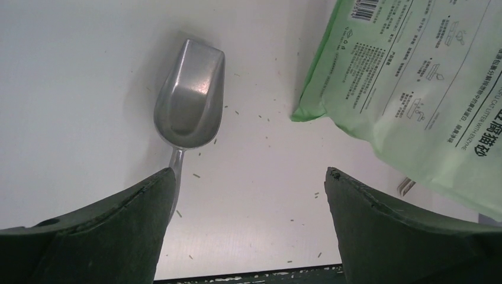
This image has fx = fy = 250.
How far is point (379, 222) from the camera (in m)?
0.085
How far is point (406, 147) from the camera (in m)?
0.287
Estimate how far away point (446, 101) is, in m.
0.266
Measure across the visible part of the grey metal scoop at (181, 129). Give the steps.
Real size ≈ 7.2 cm
Edge pixels: (154, 120), (210, 140)
Apparent size = sqrt((210 - 154)^2 + (140 - 120)^2) = 59 px
